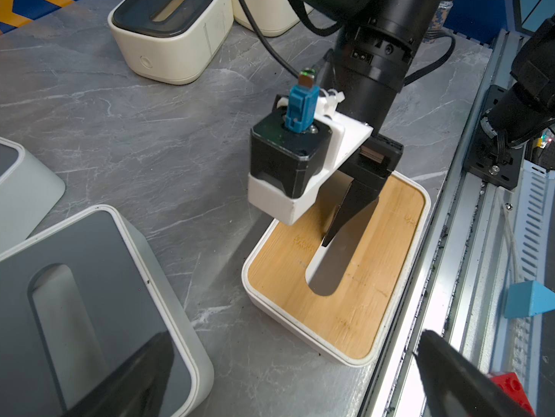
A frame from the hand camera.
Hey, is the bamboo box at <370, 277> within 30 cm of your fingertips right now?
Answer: Yes.
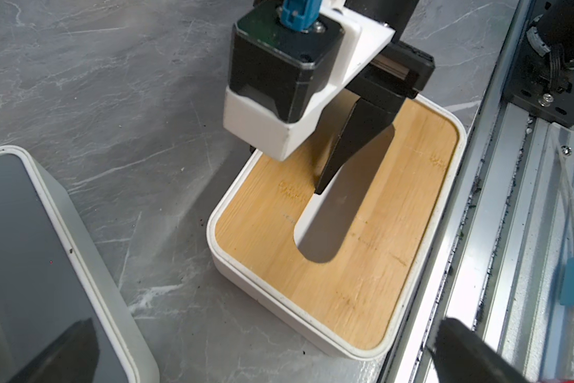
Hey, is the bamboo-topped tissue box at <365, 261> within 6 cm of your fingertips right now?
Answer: No.
